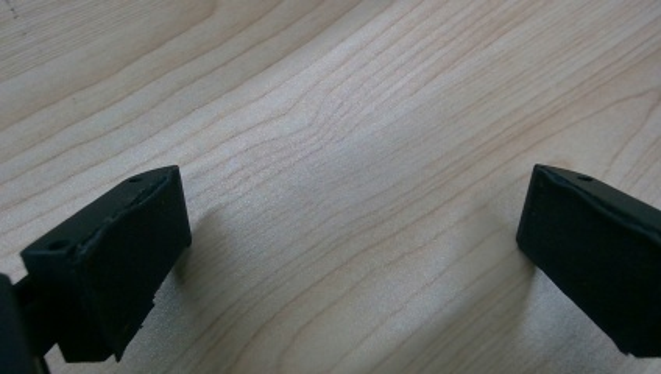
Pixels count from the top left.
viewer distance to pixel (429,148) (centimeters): 10.9
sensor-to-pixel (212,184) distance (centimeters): 10.4
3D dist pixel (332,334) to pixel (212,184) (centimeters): 5.6
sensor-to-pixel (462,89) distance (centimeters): 11.8
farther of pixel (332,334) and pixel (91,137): pixel (91,137)
